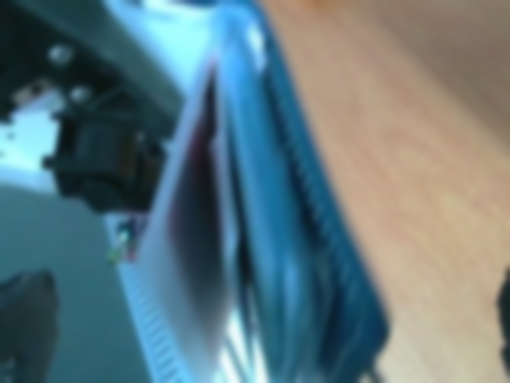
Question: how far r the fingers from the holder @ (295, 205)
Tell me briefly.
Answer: Looks like 2.2 centimetres.

